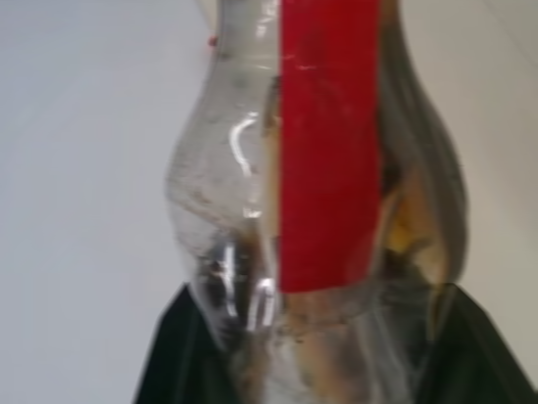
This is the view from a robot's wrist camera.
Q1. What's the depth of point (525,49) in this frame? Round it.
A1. 25 centimeters

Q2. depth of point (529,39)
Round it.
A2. 24 centimeters

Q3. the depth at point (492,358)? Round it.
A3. 6 centimeters

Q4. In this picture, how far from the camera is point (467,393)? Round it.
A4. 7 centimeters

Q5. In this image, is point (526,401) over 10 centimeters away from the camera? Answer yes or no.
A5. No

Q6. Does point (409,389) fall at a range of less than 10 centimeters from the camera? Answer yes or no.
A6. Yes

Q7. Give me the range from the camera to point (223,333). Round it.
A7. 7 centimeters

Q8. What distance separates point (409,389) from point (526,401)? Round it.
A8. 2 centimeters

